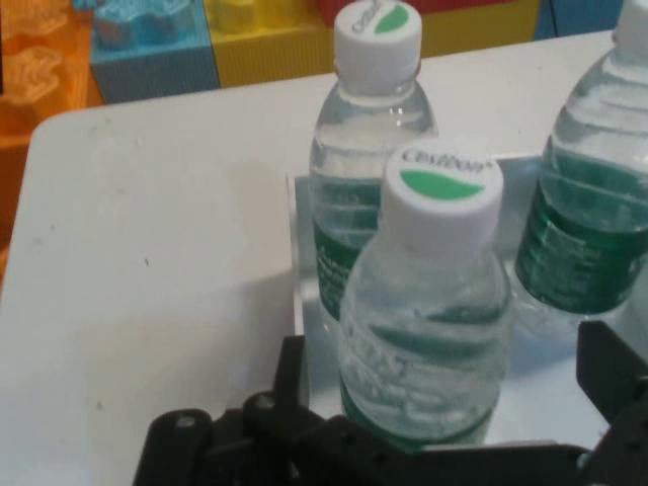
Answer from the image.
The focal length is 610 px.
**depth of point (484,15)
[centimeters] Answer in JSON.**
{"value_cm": 82.7}

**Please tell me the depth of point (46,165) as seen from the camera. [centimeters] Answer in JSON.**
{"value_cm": 46.8}

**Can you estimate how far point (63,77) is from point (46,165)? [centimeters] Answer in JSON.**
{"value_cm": 26.9}

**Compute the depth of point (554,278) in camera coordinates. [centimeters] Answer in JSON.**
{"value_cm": 30.6}

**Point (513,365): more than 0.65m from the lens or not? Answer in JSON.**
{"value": false}

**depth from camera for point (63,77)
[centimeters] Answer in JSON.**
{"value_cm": 69.2}

